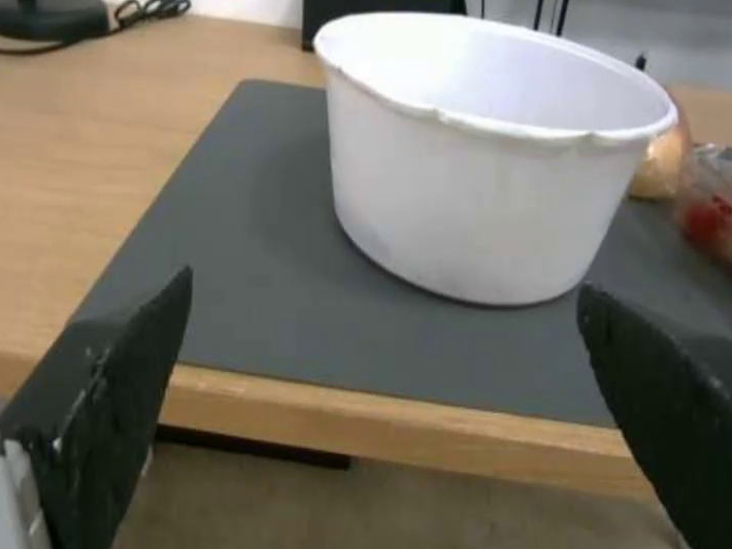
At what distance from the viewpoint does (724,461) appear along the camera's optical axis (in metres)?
0.08

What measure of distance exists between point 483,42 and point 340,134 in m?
0.19

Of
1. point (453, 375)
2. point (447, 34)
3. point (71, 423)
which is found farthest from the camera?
point (447, 34)

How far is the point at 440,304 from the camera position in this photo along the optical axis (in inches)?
12.50

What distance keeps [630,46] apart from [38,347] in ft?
11.14

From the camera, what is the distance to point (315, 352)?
27.7 centimetres

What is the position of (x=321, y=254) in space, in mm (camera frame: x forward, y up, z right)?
(341, 10, -30)

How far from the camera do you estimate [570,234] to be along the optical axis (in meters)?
0.30

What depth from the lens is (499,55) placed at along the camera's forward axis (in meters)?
0.43

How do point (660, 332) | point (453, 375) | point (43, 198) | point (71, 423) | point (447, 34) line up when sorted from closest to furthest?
point (71, 423) → point (660, 332) → point (453, 375) → point (43, 198) → point (447, 34)

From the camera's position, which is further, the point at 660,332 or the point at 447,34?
the point at 447,34

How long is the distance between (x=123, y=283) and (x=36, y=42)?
0.47m

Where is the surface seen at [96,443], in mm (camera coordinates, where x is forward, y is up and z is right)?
(82, -21, -45)

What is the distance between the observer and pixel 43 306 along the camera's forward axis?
0.28 metres

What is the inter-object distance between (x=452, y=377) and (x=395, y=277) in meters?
0.07

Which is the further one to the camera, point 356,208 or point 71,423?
point 356,208

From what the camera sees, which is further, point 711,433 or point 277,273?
point 277,273

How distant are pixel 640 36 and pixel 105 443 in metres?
3.49

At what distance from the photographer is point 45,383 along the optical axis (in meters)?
0.08

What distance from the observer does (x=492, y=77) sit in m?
0.44

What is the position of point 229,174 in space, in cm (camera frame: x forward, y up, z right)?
(41.0, 6.1, -11.1)

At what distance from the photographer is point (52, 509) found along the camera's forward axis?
0.238 ft

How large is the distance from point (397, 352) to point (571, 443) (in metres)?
0.10
